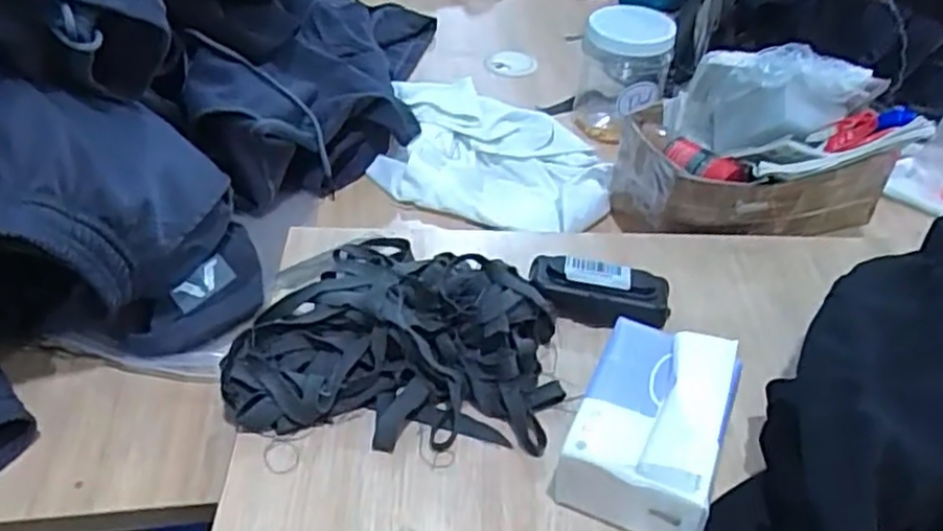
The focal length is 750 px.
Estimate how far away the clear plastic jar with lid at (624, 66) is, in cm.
82.3
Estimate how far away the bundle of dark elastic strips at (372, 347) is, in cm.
53.5
